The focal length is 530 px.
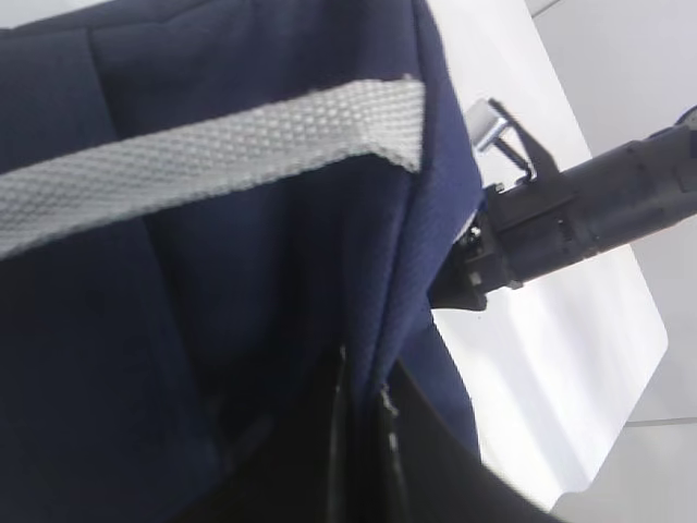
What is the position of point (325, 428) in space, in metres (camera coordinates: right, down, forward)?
(-0.004, 0.028, 0.083)

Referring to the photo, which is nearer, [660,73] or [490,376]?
[490,376]

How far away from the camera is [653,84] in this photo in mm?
934

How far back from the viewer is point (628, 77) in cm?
95.3

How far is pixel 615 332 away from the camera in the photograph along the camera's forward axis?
0.727 m

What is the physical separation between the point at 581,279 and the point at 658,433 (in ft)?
2.380

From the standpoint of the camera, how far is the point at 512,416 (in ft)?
1.652

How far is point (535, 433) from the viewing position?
52.3 cm

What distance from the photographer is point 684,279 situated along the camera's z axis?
103.8cm

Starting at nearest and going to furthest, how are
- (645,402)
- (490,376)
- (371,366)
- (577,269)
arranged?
(371,366) → (490,376) → (577,269) → (645,402)

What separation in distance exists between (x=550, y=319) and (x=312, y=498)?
59.6cm

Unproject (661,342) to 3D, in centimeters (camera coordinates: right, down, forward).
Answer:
(48.4, 15.3, 83.8)

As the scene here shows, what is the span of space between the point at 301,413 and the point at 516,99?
2.396ft

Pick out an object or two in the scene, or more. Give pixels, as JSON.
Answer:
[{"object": "grey handle", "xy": [219, 153]}]

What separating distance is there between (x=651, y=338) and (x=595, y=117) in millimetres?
424

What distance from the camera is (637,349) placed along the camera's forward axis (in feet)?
2.510

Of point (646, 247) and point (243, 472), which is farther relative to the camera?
point (646, 247)

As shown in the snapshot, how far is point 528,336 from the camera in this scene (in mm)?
568
